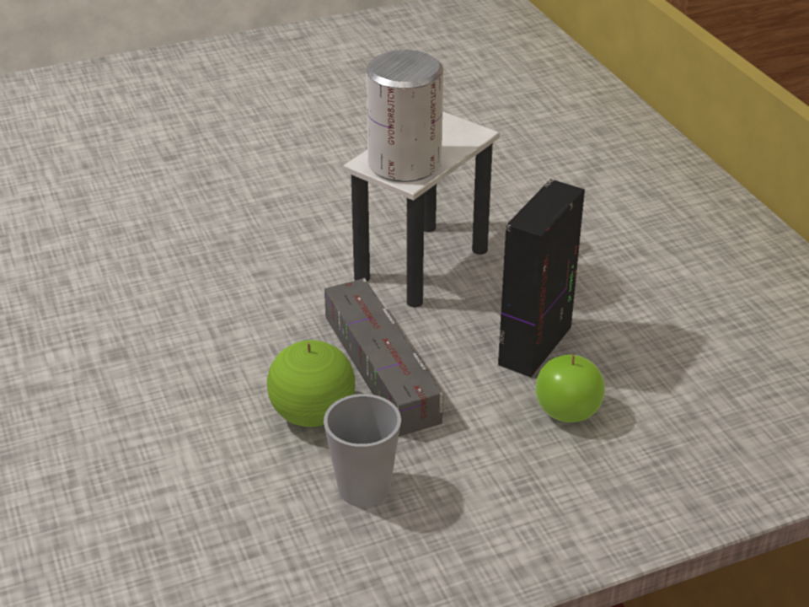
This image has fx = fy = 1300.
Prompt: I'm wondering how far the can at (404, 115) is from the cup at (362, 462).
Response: 0.34 m

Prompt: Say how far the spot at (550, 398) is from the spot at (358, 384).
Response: 0.19 m

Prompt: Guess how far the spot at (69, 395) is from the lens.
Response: 1.25 m

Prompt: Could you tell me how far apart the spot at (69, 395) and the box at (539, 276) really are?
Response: 0.46 m

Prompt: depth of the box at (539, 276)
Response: 1.19 m

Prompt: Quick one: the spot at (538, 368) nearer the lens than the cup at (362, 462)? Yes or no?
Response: no

